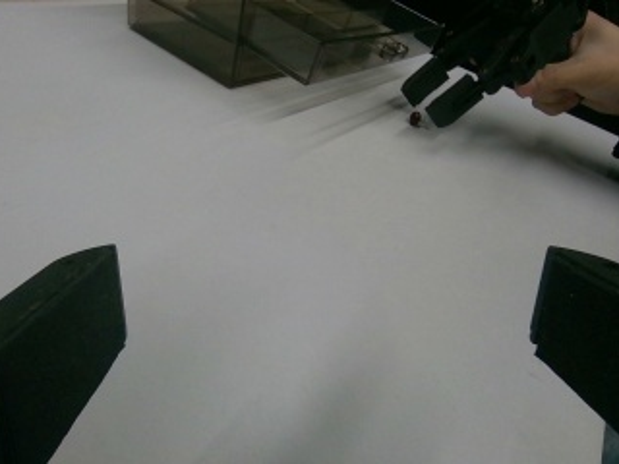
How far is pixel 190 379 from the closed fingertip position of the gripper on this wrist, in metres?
0.075

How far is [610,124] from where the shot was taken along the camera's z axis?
0.528 metres

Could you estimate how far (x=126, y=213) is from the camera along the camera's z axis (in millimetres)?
201

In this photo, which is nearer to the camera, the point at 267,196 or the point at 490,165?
the point at 267,196

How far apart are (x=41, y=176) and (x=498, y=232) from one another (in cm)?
27.0

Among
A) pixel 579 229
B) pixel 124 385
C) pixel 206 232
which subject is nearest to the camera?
pixel 124 385

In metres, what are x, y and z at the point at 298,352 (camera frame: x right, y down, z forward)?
(-0.005, 0.049, 0.171)

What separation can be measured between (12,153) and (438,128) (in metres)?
0.320

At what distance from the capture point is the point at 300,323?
7.16 inches

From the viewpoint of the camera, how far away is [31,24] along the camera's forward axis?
0.315 m

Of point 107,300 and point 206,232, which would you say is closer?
point 107,300

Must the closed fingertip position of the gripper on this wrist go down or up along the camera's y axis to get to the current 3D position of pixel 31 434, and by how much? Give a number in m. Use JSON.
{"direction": "down", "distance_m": 0.023}

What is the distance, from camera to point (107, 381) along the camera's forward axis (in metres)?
0.140

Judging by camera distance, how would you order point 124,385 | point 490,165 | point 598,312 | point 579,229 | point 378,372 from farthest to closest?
1. point 490,165
2. point 579,229
3. point 378,372
4. point 124,385
5. point 598,312

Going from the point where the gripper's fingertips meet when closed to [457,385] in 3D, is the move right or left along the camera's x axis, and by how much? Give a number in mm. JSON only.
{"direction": "right", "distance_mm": 59}

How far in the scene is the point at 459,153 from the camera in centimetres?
35.5

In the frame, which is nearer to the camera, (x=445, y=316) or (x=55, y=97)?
(x=445, y=316)

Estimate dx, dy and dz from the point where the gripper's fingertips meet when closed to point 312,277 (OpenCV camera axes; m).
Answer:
(-0.003, 0.014, 0.091)

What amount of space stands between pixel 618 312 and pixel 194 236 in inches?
6.66

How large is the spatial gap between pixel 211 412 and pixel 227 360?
0.021m

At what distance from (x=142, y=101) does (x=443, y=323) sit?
234 millimetres

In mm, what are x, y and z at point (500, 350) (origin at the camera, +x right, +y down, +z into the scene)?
(90, 57, 203)

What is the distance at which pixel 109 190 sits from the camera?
0.209m

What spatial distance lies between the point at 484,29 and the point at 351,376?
31.7cm

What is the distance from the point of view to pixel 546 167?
15.09 inches

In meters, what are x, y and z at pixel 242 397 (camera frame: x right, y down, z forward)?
(-0.024, 0.060, 0.151)

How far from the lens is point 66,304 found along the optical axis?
0.069 m
